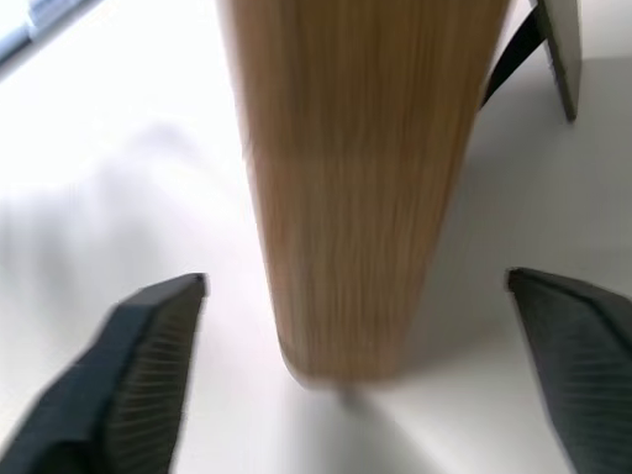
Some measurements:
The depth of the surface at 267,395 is 13.7 cm.
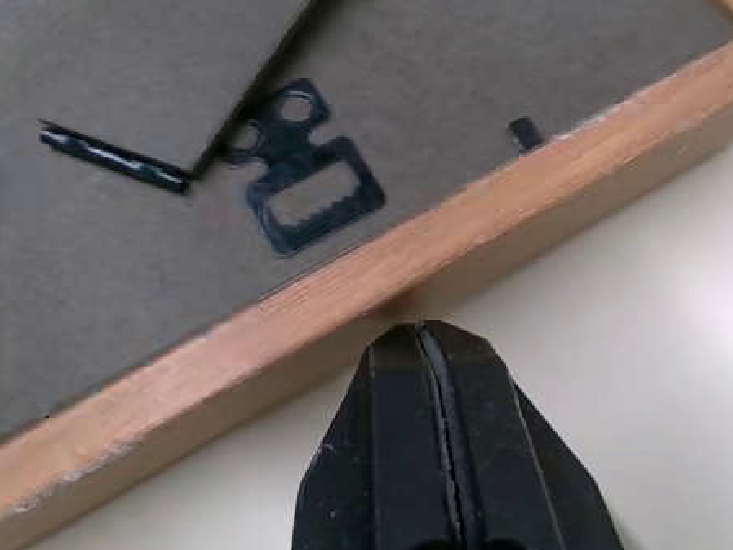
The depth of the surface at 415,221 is 9.7 cm.
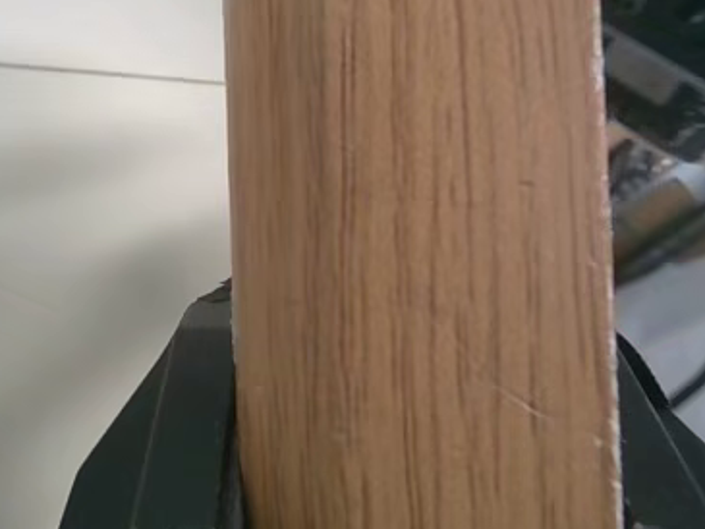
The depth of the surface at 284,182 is 6.1 cm.
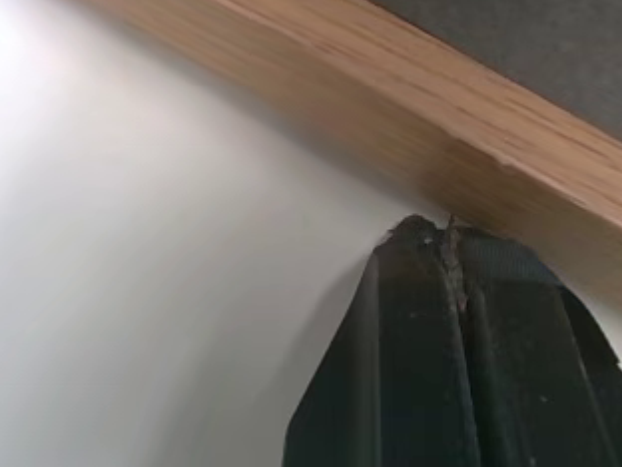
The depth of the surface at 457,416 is 6.2 cm.
